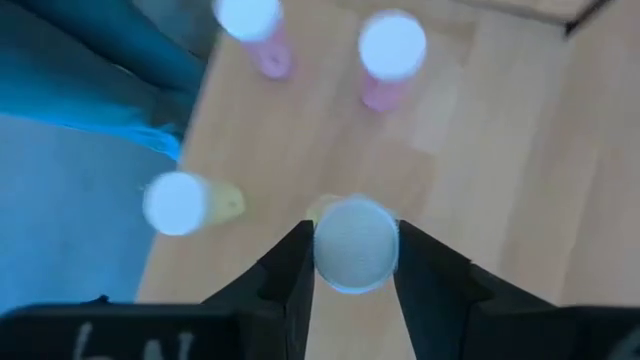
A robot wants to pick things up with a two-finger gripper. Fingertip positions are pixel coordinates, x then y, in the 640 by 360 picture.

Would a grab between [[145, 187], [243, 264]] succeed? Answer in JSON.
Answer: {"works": true}

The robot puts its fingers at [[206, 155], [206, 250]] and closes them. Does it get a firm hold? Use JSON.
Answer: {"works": true}

